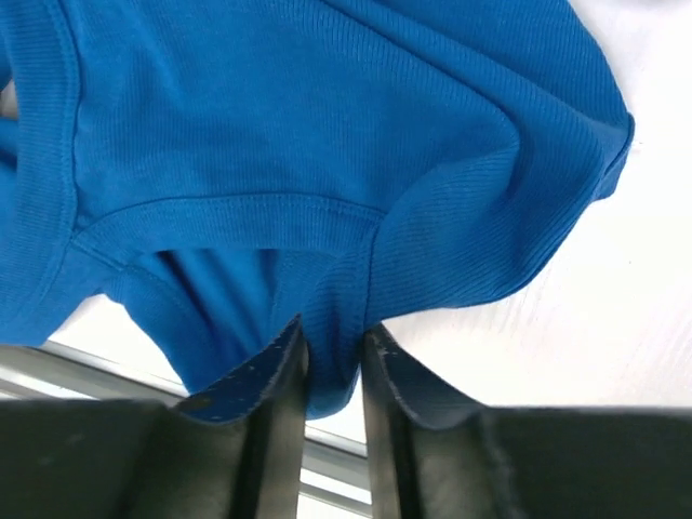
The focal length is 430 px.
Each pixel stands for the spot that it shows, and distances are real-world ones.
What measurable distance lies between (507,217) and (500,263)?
0.017m

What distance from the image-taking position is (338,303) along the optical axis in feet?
0.428

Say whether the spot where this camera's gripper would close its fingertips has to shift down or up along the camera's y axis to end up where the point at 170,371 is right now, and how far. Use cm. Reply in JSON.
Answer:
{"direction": "down", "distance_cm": 4.0}

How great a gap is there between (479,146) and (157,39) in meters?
0.123

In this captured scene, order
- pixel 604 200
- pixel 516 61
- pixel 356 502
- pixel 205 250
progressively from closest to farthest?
pixel 516 61
pixel 604 200
pixel 205 250
pixel 356 502

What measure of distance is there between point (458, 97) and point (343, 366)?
9.8 centimetres

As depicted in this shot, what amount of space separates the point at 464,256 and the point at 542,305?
0.201 ft

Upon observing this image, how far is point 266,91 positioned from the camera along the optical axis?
0.157m

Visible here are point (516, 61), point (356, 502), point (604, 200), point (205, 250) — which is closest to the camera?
point (516, 61)

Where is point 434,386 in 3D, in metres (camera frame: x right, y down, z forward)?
(0.018, 0.025, 0.085)

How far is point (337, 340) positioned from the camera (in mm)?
129

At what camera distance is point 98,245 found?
0.621 ft

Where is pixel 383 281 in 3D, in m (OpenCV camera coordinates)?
(0.012, 0.006, 0.136)

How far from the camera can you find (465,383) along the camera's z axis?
0.203 m

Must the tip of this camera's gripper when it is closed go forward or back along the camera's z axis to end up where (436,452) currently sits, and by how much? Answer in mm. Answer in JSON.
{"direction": "back", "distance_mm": 103}

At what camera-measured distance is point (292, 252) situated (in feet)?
0.631

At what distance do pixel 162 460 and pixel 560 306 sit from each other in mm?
183

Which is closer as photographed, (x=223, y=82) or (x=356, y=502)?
(x=223, y=82)

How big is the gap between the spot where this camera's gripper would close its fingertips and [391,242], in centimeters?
3.5

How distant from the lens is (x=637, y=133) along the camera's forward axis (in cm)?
15.7

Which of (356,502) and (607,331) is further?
(356,502)

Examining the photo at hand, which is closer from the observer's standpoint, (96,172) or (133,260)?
(96,172)

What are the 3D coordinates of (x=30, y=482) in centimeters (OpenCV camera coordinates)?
(-2.3, 1.6, 3.0)

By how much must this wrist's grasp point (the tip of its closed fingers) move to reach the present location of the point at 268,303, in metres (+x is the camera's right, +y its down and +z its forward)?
(-0.033, -0.001, 0.053)

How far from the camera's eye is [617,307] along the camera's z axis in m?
0.178

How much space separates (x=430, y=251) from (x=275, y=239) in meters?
0.072

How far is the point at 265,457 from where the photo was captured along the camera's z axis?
0.067 meters
